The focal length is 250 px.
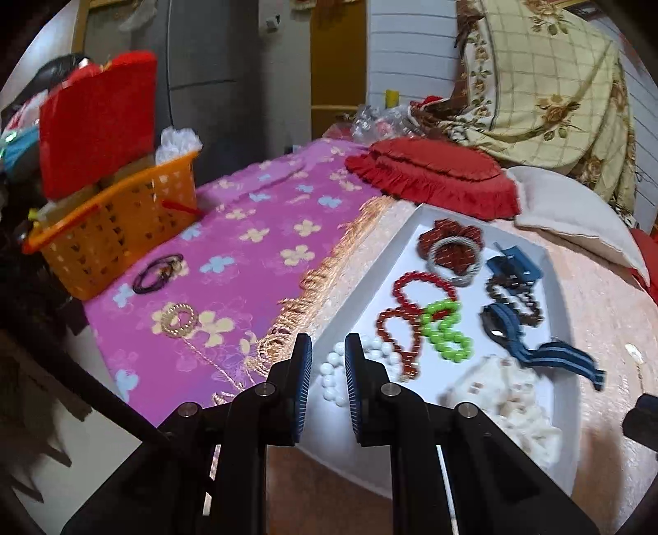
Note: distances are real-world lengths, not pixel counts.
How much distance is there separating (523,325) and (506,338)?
4.8 cm

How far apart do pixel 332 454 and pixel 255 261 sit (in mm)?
227

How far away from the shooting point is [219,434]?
6.4 cm

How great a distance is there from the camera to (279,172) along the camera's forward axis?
0.549 meters

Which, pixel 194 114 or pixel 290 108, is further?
pixel 290 108

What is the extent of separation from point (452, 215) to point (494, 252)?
82 mm

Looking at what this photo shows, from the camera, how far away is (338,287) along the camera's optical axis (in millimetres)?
252

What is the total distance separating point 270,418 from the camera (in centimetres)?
6.9

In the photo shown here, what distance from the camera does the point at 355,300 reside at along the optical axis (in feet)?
0.672

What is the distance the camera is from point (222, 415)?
0.230ft

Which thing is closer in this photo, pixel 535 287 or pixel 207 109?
pixel 535 287

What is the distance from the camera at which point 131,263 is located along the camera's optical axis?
0.284 metres

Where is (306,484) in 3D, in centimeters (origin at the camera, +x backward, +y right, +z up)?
(-11.3, -1.4, -12.4)

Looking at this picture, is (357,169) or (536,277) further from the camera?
(357,169)

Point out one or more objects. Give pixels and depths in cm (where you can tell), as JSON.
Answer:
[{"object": "white bead bracelet", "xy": [331, 381]}, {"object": "white tray", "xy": [479, 342], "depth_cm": 18.8}]

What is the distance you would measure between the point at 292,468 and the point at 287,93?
5.542 feet

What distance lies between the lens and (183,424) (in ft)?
0.188

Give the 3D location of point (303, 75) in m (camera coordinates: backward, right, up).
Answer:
(-1.113, -0.149, 1.157)
